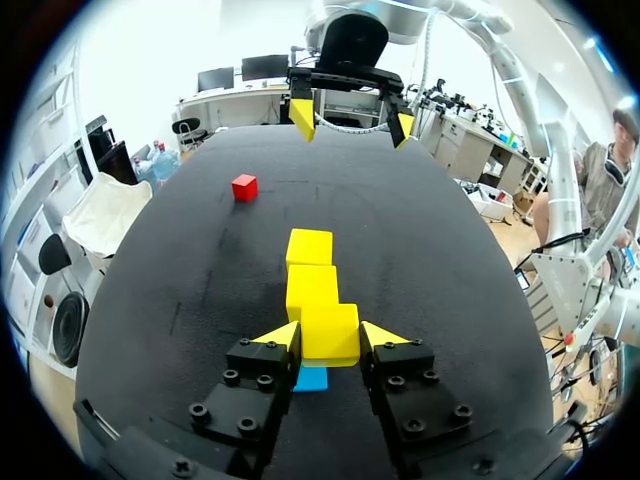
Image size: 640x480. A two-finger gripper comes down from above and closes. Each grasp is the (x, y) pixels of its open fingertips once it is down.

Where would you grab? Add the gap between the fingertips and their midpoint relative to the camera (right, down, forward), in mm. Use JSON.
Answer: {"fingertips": [[230, 188], [260, 198]], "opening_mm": 69, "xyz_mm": [-139, -85, 318]}

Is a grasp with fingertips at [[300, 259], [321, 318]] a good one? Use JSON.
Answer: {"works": false, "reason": "too_narrow"}

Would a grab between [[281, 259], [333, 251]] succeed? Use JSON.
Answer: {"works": true}

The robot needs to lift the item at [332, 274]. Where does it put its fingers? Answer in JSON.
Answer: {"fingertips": [[274, 287], [345, 285]]}

